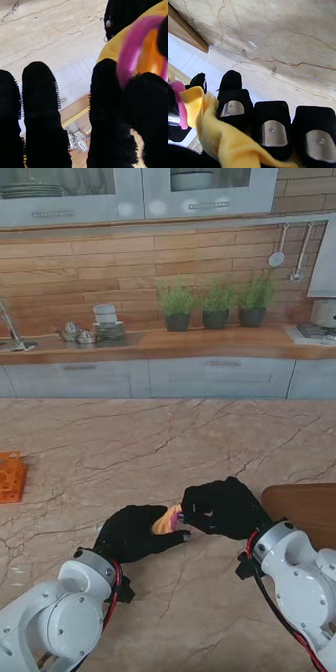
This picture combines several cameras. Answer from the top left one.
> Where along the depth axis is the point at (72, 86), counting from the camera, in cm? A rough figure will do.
Approximately 64 cm.
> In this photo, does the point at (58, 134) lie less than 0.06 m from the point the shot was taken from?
No.
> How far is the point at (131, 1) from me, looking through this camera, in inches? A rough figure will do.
Approximately 5 in.
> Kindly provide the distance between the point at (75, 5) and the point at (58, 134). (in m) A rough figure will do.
Approximately 0.20 m.
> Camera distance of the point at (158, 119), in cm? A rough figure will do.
Approximately 8 cm.
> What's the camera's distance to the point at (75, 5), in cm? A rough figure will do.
Approximately 27 cm.
